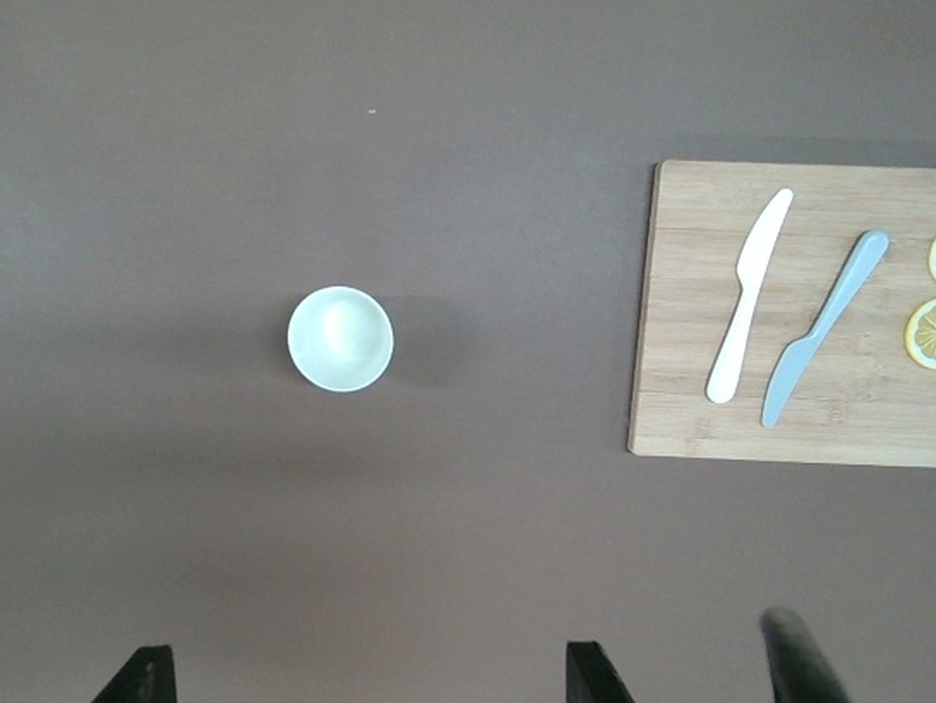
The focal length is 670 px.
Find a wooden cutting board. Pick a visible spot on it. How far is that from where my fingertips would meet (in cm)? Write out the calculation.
Where the fingertips would meet: pixel (370, 652), depth ≈ 16.4 cm
Wooden cutting board: pixel (864, 407), depth ≈ 53.8 cm
Ahead = object depth − fingertip depth = 53.8 − 16.4 = 37.4 cm
Right of the fingertips ≈ 38.0 cm
Down from the fingertips ≈ -6.3 cm
Distance = √(ahead² + right² + down²) = √(37.4² + 38.0² + (-6.3)²) = 53.7 cm
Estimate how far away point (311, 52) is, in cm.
51.6
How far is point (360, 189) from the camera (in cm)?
53.5
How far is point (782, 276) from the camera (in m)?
0.520
